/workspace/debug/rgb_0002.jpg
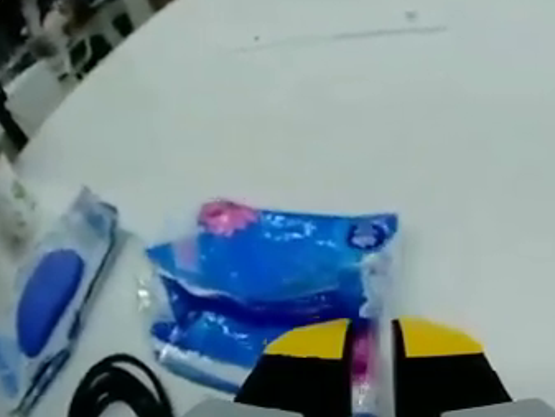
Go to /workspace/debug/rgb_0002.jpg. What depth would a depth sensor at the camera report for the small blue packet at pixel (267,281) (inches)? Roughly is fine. 6 in
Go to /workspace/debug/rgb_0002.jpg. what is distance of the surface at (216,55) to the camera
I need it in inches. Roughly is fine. 17 in
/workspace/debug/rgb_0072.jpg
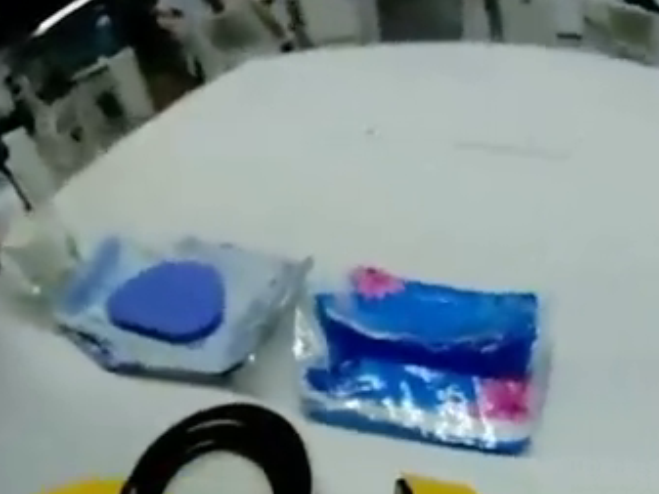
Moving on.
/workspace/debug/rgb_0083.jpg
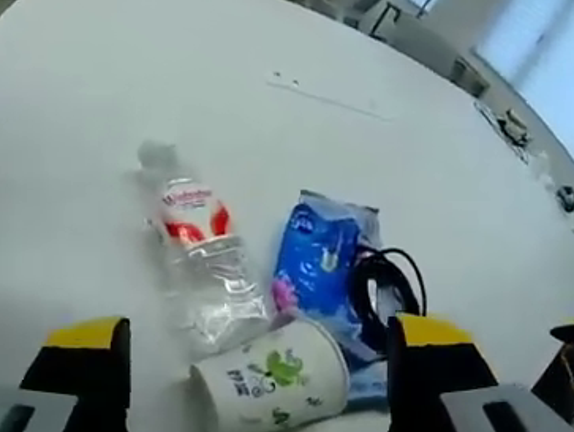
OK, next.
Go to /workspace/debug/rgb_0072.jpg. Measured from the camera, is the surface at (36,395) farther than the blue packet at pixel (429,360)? yes
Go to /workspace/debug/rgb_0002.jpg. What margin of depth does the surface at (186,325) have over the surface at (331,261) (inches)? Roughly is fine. 1 in
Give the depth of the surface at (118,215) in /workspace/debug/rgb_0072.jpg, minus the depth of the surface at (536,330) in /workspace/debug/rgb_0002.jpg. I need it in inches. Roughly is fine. 13 in
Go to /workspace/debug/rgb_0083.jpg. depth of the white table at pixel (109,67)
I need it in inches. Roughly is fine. 13 in
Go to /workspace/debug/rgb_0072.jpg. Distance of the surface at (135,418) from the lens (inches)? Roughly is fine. 9 in
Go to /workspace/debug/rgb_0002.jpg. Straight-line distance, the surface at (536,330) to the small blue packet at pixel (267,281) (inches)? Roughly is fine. 5 in
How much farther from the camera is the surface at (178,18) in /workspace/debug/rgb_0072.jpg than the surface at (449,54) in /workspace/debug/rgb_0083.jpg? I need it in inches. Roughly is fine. 65 in
